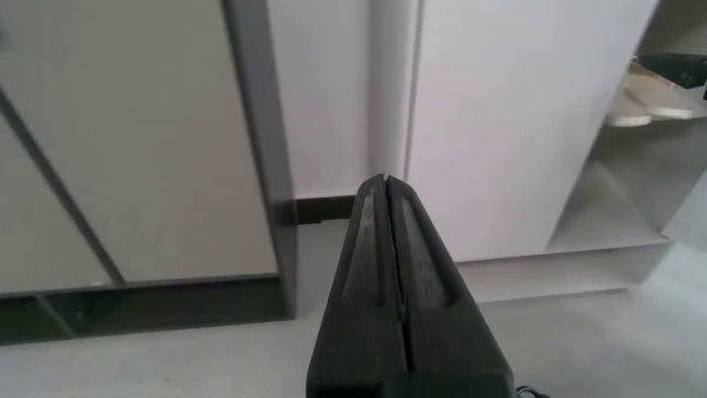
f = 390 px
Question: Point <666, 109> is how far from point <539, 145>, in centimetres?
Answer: Straight line: 21.8cm.

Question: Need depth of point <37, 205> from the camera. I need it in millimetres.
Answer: Its depth is about 483mm.

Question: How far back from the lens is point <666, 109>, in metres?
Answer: It's 0.546m away.

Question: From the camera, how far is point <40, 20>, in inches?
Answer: The depth is 14.4in.

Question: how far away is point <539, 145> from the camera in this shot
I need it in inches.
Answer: I'd say 19.6in.

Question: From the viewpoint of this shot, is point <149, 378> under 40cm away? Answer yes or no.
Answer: no

